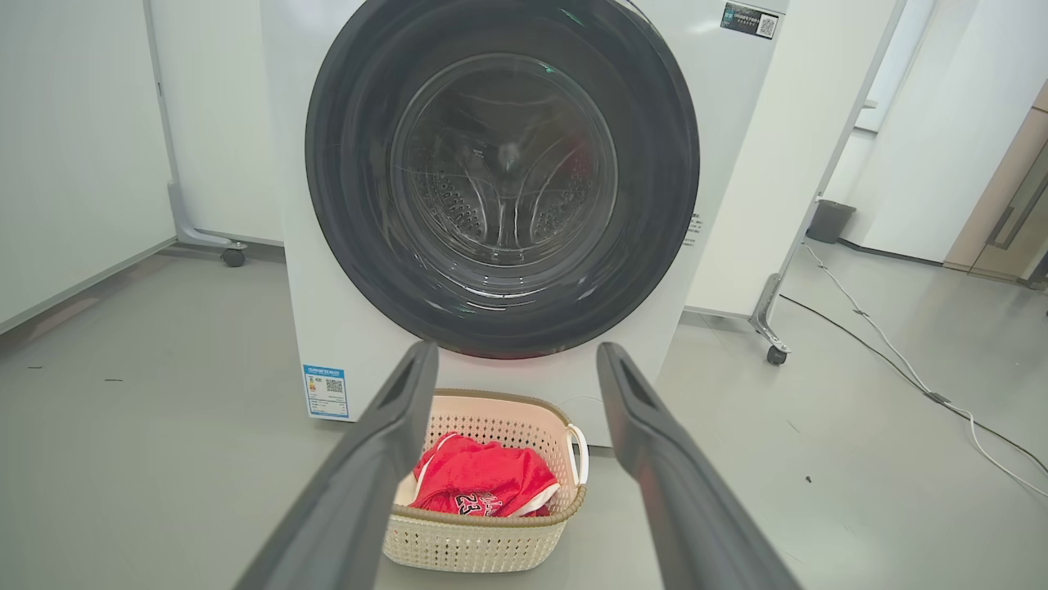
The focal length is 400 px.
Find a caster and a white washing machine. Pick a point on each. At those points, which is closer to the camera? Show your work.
Caster: at (231, 256), depth ≈ 107.8 cm
White washing machine: at (511, 132), depth ≈ 46.8 cm
Depths: 46.8 < 107.8
Closer to the camera: white washing machine
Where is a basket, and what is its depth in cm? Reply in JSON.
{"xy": [442, 542], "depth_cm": 43.4}
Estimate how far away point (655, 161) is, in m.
0.450
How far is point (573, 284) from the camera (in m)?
0.521
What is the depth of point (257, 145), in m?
1.017
